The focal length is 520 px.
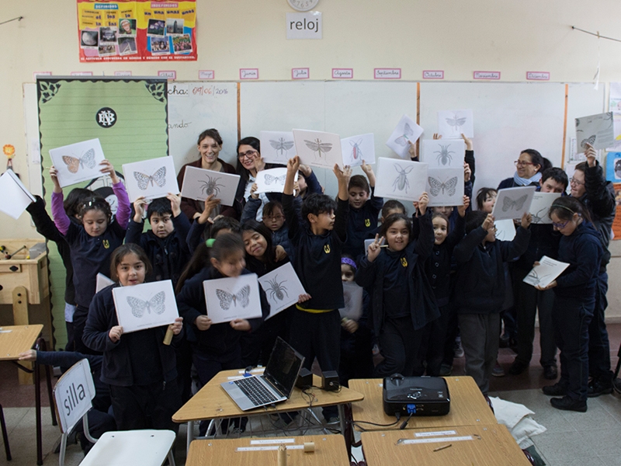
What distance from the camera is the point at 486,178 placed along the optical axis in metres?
4.93

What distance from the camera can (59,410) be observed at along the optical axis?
7.29ft

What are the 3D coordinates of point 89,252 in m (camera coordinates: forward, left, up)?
(3.40, 1.43, -0.12)

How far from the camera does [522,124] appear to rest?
490 cm

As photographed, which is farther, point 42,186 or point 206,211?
point 42,186

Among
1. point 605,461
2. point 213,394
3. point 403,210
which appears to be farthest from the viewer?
point 403,210

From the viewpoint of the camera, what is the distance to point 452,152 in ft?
13.7

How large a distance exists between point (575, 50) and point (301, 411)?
4297 millimetres

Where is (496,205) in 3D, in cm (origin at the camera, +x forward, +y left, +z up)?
(326, -116, 17)

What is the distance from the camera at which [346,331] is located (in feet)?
11.4

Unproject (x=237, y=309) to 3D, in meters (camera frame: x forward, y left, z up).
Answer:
(2.78, 0.39, -0.41)

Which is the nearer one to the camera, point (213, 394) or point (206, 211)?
point (213, 394)

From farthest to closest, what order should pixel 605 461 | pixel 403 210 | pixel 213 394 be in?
pixel 403 210, pixel 605 461, pixel 213 394

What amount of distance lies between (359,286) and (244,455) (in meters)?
1.72

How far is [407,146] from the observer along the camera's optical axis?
15.3ft

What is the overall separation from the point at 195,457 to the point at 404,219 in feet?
6.05

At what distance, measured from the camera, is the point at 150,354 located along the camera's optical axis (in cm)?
270

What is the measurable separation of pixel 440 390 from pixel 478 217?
1.68m

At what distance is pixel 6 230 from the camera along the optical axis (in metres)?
4.75

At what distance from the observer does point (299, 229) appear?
3270mm

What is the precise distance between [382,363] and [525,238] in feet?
4.00

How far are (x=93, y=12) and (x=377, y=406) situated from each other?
411 cm

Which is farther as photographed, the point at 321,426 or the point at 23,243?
the point at 23,243
